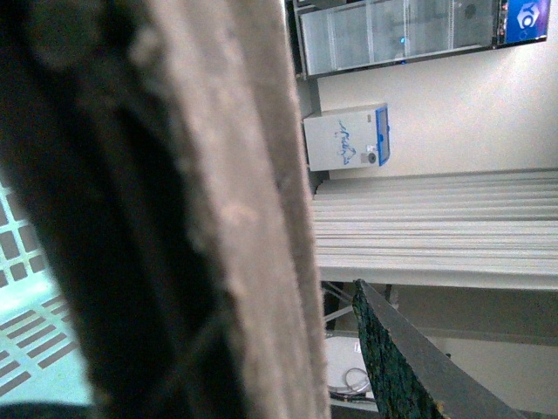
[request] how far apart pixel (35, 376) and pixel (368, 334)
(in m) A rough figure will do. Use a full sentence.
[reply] Pixel (368, 334) lies at a distance from pixel (35, 376) of about 0.25 m.
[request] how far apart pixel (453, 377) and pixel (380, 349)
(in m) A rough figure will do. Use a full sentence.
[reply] Pixel (380, 349) lies at a distance from pixel (453, 377) of about 0.02 m.
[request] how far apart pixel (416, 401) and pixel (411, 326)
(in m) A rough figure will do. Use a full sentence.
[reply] Pixel (411, 326) lies at a distance from pixel (416, 401) of about 0.02 m.
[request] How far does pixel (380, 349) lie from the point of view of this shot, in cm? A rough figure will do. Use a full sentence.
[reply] The estimated depth of pixel (380, 349) from the camera is 8 cm.
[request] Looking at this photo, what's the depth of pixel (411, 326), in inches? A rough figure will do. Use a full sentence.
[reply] Pixel (411, 326) is at a depth of 3 in.
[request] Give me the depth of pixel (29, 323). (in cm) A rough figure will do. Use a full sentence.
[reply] The camera is separated from pixel (29, 323) by 26 cm.
